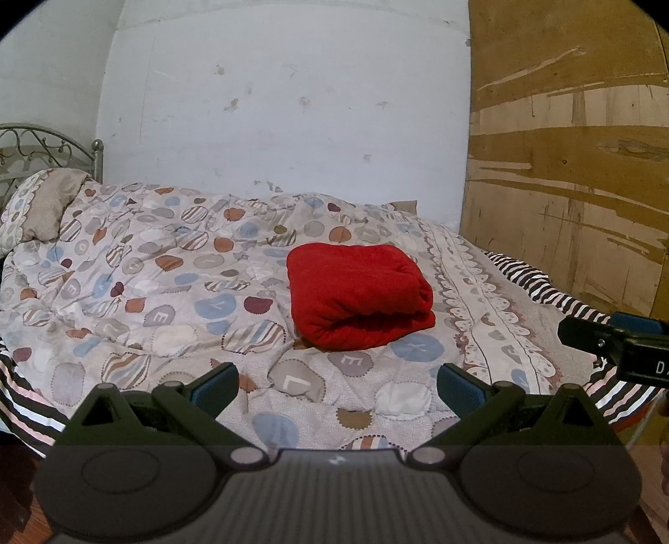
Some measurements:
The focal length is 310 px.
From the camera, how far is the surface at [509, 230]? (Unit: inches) Maybe 50 in.
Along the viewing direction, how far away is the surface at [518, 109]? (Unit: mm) Somewhere near 1070 mm.
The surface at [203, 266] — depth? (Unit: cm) That's 61 cm.
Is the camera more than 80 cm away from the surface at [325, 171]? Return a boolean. True
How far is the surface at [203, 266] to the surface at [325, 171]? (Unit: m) I get 1.20 m.
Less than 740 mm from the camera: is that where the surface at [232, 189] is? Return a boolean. False
